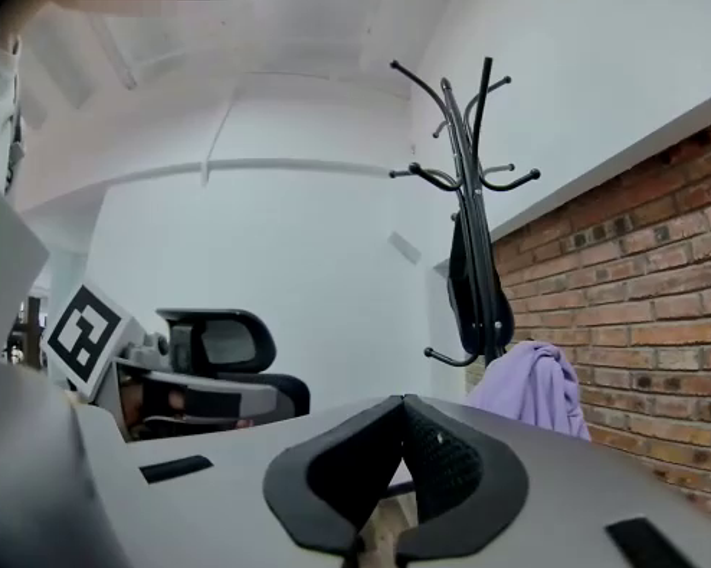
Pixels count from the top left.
Query: The surface at (287, 317) and the surface at (229, 203): distance?
Result: 0.789 m
Query: If you stretched a string from the surface at (429, 330) straight to the surface at (347, 355), how long would it be?
Result: 0.461 m
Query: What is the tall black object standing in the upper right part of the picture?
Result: It is a coat rack with several curved hooks.
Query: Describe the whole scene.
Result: A grey surface with a black gripper fills the foreground of an indoor room with white walls. Behind it are an office chair, a black coat rack and a purple garment, with a brick wall on the right. On the left there is a white block with a black and white square marker on it.
Query: distance the purple garment at pixel (530, 387) and the surface at (458, 341)
Result: 0.990 m
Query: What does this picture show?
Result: It shows a wide-angle view over a grey surface with a black gripper, looking toward an office chair, a coat rack and a brick wall.
